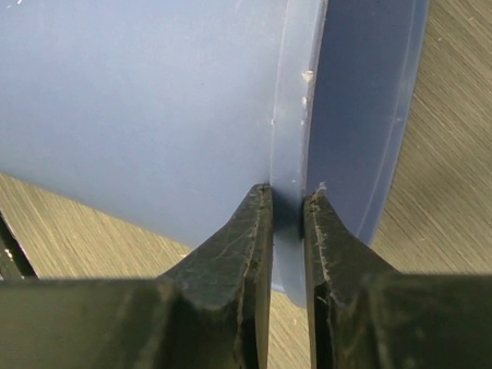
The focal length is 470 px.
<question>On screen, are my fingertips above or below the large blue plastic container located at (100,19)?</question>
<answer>below</answer>
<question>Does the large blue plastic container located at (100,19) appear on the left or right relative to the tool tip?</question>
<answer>left</answer>
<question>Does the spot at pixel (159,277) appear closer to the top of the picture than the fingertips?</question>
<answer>no</answer>
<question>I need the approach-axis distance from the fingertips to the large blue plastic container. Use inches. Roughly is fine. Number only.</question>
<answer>2</answer>
